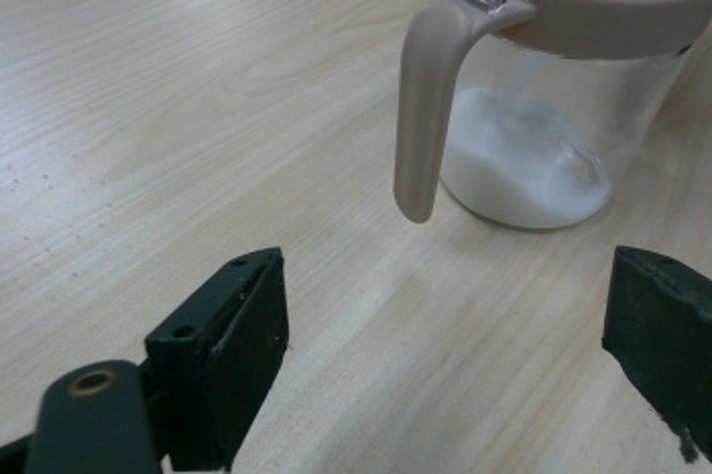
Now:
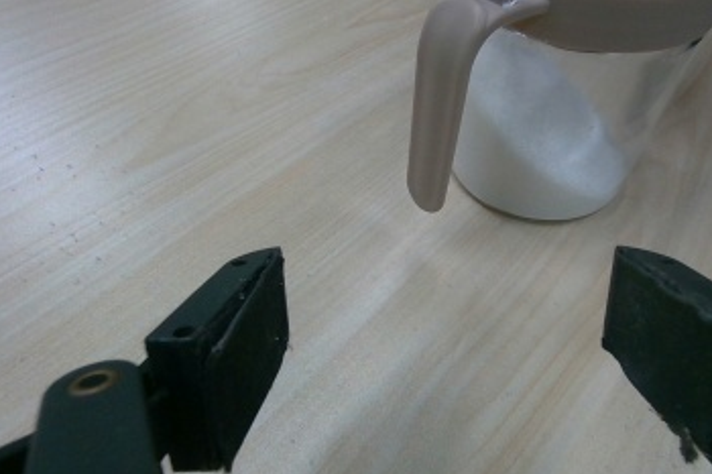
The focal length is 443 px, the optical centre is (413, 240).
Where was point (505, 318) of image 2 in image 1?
[495, 330]
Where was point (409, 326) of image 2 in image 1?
[397, 340]
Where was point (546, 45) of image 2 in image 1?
[533, 52]
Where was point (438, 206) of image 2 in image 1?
[426, 217]
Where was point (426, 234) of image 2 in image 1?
[414, 245]
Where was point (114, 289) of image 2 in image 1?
[91, 306]
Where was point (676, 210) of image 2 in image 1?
[668, 216]
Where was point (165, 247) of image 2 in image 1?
[145, 261]
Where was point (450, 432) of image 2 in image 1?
[439, 451]
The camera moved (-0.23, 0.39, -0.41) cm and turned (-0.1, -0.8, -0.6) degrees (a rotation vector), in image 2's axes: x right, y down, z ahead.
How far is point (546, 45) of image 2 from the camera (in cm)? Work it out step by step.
Match in image 1: (533, 52)
Lens distortion: small
Corrected for the turn = (533, 52) rotated by (0.1, 0.8, 0.6) degrees = (542, 52)
Shift in y = 52 − 45 = 7 px, too small to triangulate
Estimated depth ≈ 12.7 cm
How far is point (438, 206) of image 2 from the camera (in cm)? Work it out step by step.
Match in image 1: (426, 217)
Lens distortion: small
Corrected for the turn = (426, 217) rotated by (0.1, 0.8, 0.6) degrees = (432, 216)
Shift in y = 216 − 206 = 10 px
Pixels from centre = 216 − 240 = -24 px
Depth = (focal length × move down − pixels from centre × move ahead) ÷ shift = (443 × 0.39 − (-24) × (-0.41)) ÷ 10 = (172.77 − 9.84) ÷ 10 = 162.93 ÷ 10 = 16.3 cm
